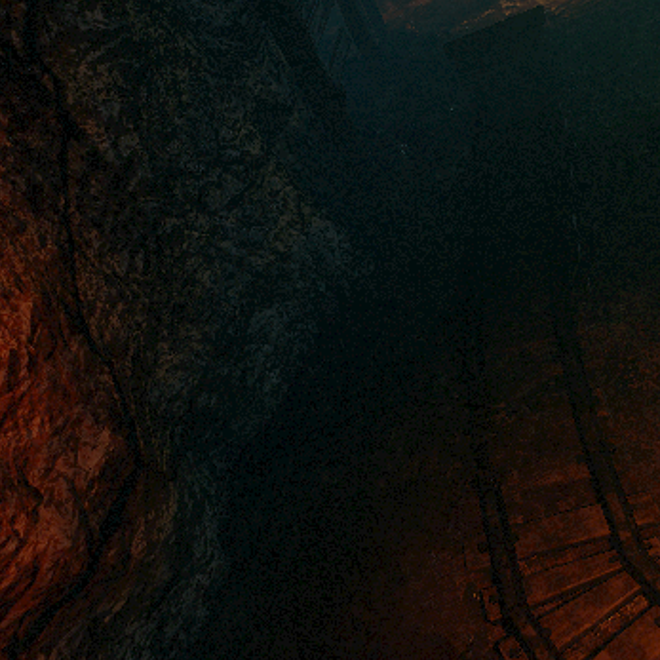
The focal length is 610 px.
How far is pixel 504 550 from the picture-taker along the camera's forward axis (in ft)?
11.6

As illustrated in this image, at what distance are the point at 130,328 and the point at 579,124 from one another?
489 centimetres

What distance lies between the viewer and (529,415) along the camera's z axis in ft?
13.5

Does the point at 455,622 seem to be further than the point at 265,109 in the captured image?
No

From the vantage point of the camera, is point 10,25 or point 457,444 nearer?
point 10,25

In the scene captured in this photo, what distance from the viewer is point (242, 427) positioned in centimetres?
533

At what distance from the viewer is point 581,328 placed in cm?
436

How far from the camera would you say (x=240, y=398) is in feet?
17.2

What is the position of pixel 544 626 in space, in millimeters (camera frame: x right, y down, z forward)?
(1183, 1607, 3261)

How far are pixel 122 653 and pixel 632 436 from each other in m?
3.41

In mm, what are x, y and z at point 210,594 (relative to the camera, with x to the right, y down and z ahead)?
(-801, 1846, 4520)

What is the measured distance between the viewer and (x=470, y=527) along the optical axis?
12.6 ft

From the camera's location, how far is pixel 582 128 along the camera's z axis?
19.8ft

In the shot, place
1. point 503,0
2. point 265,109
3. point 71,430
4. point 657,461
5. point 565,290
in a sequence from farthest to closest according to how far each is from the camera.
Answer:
point 503,0 → point 265,109 → point 565,290 → point 657,461 → point 71,430

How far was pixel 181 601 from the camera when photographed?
432 cm

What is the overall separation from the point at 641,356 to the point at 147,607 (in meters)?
3.67

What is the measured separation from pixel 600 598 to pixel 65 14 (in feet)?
15.2

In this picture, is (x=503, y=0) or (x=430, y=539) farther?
(x=503, y=0)

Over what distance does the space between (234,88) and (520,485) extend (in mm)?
4518

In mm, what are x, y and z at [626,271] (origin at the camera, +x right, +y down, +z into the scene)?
(2422, -479, 4653)

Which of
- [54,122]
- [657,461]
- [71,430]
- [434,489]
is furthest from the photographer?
[434,489]

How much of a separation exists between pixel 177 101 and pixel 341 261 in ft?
6.62

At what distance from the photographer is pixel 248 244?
5358 mm
